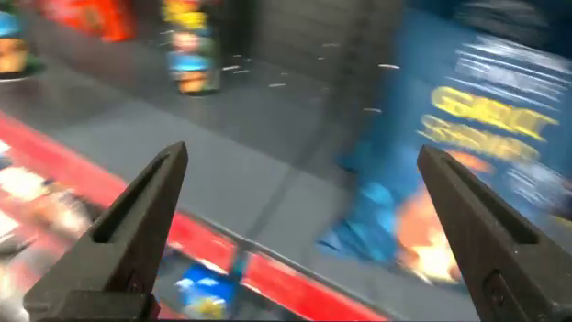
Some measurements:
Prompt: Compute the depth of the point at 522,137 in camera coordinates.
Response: I'd say 275 mm.

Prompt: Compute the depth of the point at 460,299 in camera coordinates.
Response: I'd say 317 mm.

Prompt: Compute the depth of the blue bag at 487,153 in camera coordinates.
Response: I'd say 279 mm.

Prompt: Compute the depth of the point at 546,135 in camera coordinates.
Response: I'd say 276 mm.

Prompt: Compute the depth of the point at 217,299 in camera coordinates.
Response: I'd say 544 mm.

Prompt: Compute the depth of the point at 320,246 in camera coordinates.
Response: I'd say 334 mm.

